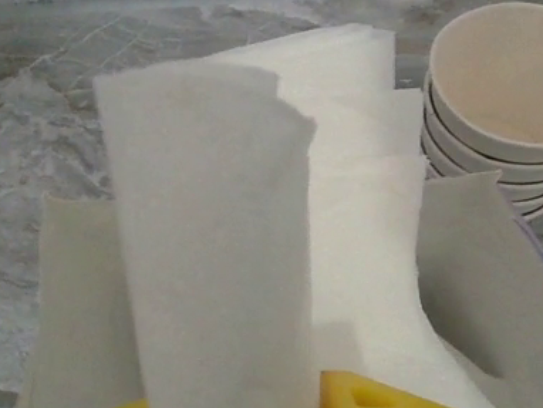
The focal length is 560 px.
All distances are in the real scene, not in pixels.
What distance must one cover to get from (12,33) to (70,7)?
63 millimetres

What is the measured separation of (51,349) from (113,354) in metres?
0.013

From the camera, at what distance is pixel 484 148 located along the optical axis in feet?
0.817

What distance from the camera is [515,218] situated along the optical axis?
4.95 inches

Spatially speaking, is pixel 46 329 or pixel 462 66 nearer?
pixel 46 329

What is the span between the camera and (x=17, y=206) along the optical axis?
0.452 m

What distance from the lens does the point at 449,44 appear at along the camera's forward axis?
27.1cm

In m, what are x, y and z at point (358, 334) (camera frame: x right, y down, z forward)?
(0.017, 0.025, 0.109)

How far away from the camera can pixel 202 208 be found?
60 mm

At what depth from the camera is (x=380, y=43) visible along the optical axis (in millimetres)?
114

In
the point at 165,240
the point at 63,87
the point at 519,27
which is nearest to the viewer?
the point at 165,240

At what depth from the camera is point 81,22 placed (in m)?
0.552

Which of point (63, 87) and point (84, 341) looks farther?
point (63, 87)

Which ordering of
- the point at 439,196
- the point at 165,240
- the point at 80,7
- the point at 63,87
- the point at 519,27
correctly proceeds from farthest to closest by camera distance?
1. the point at 80,7
2. the point at 63,87
3. the point at 519,27
4. the point at 439,196
5. the point at 165,240

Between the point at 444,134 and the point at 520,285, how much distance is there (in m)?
0.153

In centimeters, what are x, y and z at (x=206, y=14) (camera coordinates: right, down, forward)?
(-6.4, -18.6, 54.4)

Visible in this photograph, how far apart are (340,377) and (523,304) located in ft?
0.194

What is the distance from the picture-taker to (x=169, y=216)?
5.9 cm

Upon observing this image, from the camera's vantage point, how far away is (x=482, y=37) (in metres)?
0.276

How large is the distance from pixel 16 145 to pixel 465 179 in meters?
0.444

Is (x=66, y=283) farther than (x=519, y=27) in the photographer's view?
No

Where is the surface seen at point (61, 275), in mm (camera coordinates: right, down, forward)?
(-46, 16, 123)
